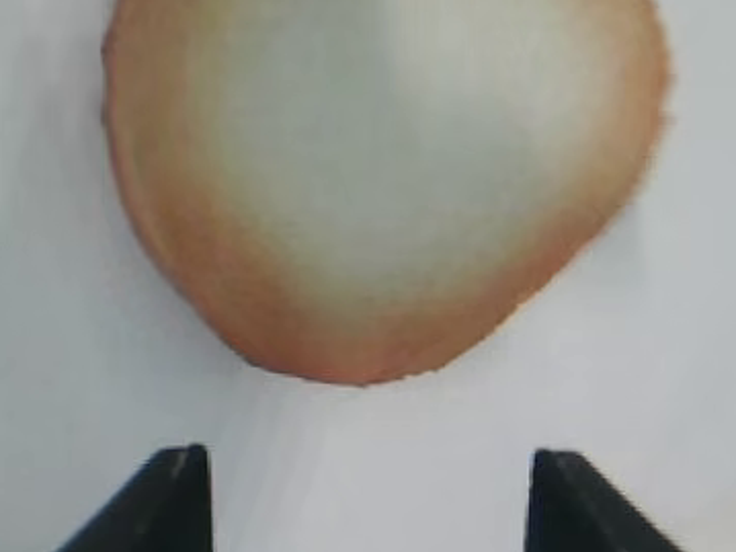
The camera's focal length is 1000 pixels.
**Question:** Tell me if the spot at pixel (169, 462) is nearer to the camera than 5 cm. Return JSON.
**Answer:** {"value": false}

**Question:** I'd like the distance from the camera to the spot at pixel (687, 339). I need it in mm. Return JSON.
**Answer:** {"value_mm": 221}

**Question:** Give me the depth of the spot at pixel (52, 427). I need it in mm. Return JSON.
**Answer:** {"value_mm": 186}

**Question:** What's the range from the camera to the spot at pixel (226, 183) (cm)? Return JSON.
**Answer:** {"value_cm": 16.2}

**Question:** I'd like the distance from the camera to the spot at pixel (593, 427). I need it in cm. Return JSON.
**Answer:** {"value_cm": 22.2}

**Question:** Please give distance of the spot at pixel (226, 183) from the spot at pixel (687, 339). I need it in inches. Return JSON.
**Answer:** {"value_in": 4.5}

